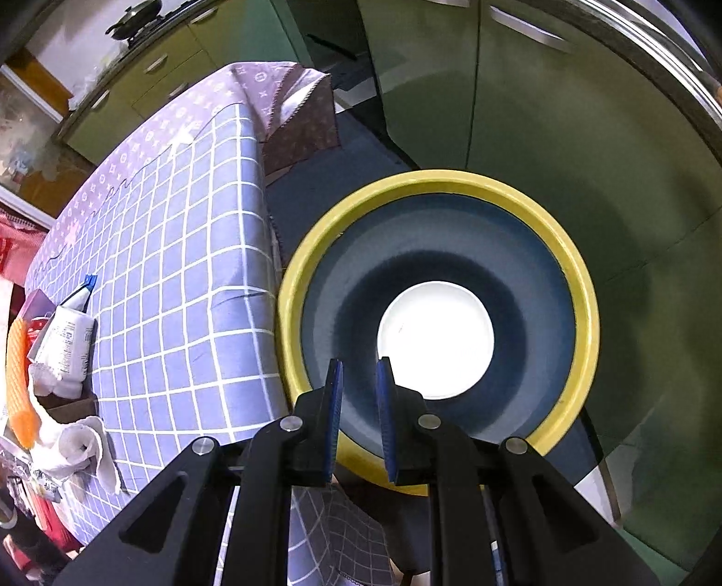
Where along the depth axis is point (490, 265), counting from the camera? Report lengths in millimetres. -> It's about 216 mm away.
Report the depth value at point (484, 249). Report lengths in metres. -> Estimated at 0.218 m.
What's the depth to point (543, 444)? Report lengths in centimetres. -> I'd estimate 13.7 cm.
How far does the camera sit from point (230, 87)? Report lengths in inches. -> Depth: 8.3 in.
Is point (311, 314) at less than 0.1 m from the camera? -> No
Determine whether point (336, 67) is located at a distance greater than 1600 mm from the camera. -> No
